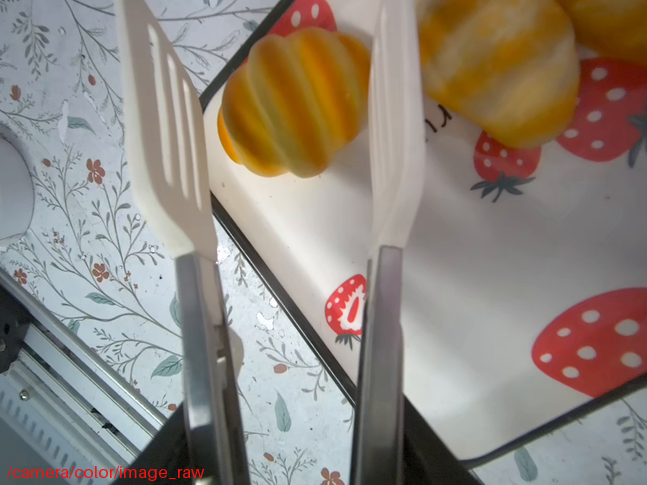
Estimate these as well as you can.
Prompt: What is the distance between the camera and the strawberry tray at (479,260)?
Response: Approx. 15.9 centimeters.

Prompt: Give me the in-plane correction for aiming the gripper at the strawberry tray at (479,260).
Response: 10.5 centimeters to the right, 0.6 centimeters up.

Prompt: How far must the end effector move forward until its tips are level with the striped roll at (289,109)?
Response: Approx. 7.5 centimeters.

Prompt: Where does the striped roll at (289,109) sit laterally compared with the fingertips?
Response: 0.4 centimeters to the left.

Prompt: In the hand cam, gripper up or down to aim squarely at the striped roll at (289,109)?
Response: Up.

